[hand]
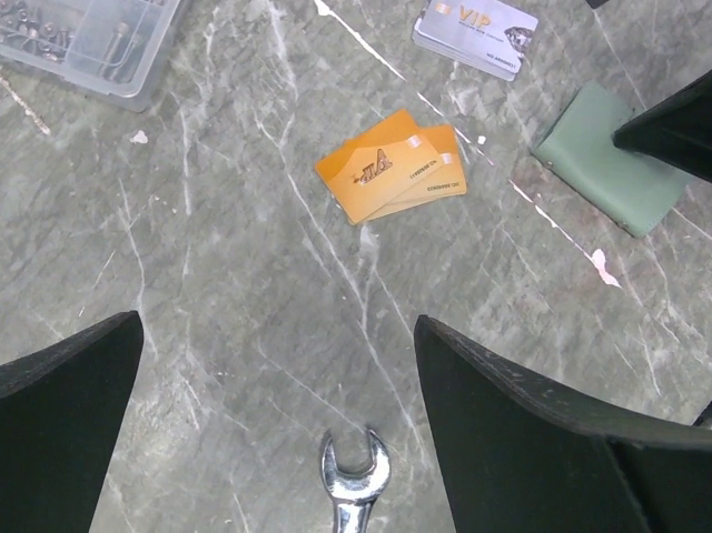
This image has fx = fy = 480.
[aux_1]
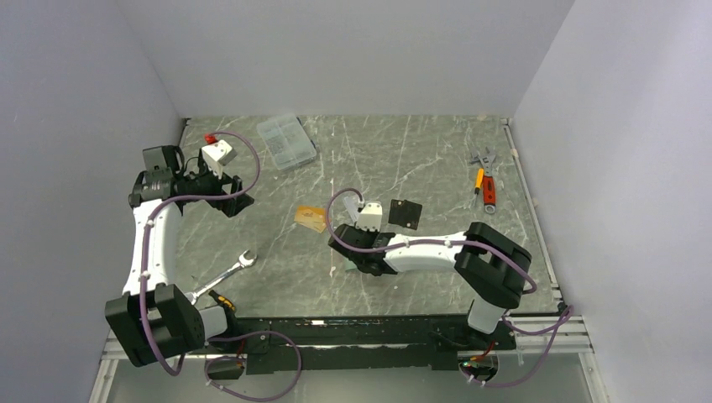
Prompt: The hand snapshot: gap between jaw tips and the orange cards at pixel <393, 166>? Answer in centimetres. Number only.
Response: 24

